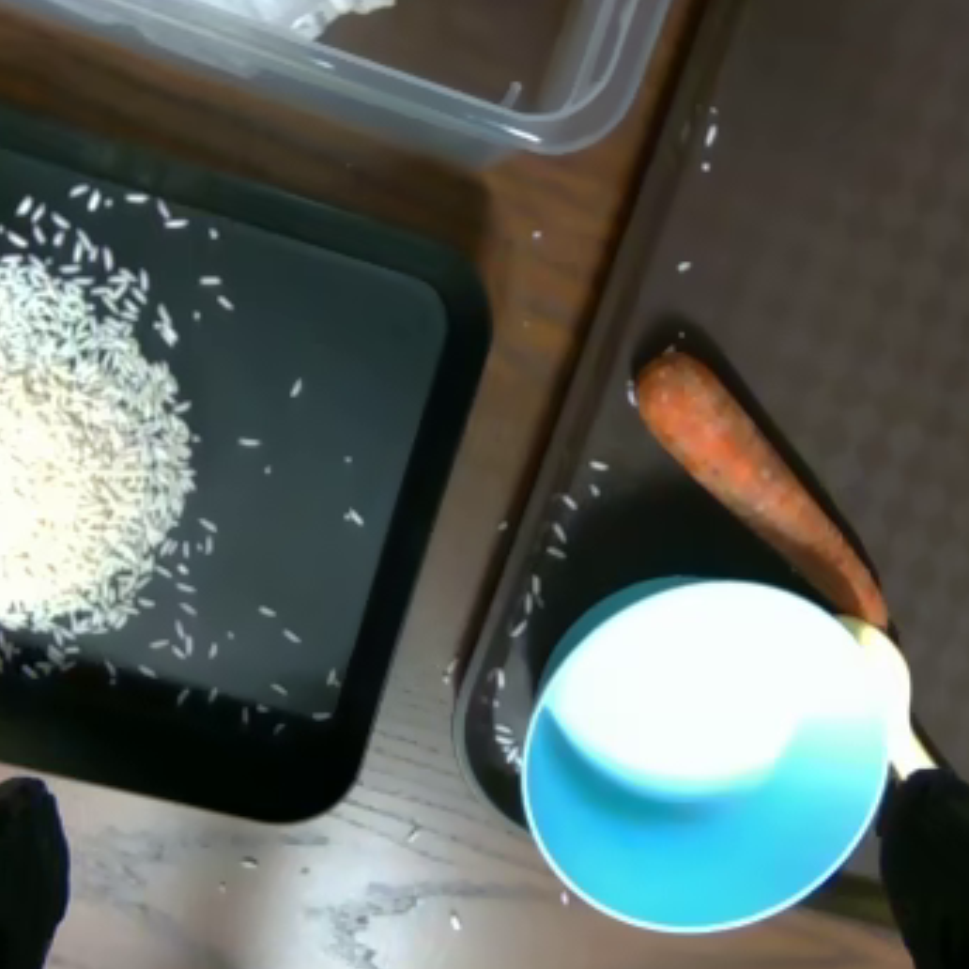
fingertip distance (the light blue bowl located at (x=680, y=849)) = 26.0 cm
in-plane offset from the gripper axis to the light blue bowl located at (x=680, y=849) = right by 7.7 cm and down by 18.4 cm
